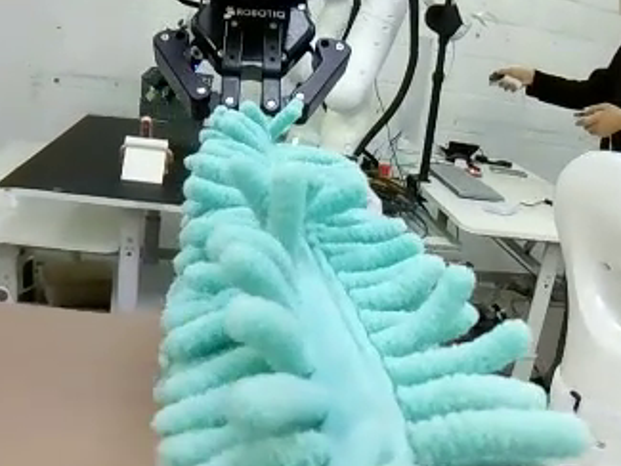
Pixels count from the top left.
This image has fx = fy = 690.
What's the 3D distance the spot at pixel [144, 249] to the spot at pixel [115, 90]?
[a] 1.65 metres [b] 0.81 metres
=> [a]
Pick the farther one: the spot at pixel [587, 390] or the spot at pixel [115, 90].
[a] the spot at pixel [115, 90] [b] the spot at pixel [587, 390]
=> [a]
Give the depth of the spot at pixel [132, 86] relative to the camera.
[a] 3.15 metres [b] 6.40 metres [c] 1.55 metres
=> [a]
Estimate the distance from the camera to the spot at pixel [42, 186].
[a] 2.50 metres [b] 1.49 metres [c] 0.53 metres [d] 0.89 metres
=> [b]
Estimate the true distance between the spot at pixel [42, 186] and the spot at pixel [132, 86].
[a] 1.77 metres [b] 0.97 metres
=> [a]
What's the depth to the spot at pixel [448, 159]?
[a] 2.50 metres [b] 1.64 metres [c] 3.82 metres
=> [a]
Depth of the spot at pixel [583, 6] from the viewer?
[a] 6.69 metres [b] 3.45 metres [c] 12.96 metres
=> [b]
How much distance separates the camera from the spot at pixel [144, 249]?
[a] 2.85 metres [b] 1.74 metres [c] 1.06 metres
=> [b]
